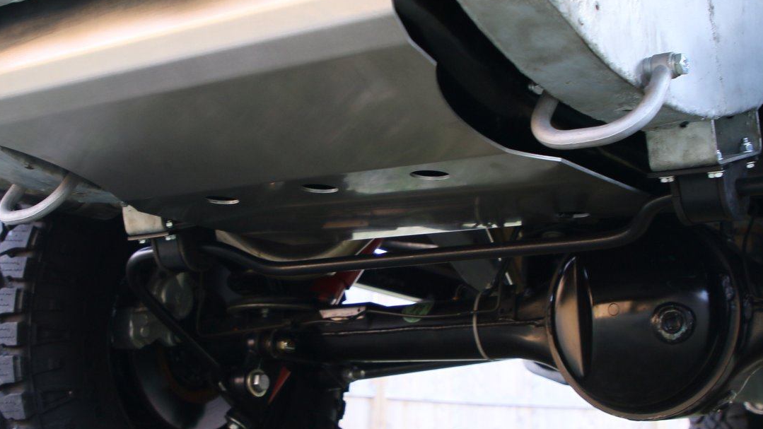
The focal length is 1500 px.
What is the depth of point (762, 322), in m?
2.119
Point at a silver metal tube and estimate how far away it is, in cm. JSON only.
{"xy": [619, 125], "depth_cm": 156.2}
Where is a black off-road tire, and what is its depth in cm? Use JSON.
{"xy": [78, 414], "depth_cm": 229.7}
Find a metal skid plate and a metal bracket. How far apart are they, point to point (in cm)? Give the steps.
Metal skid plate: at (257, 95), depth: about 166.9 cm
Metal bracket: at (703, 143), depth: about 172.3 cm
Gap across the image: about 51.1 cm
Depth gap = 172.3 - 166.9 = 5.4 cm
Distance = sqrt(gap across the image^2 + depth gap^2) = sqrt(51.1^2 + 5.4^2) = 51.4 cm
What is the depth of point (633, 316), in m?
2.129
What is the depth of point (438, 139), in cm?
172.3
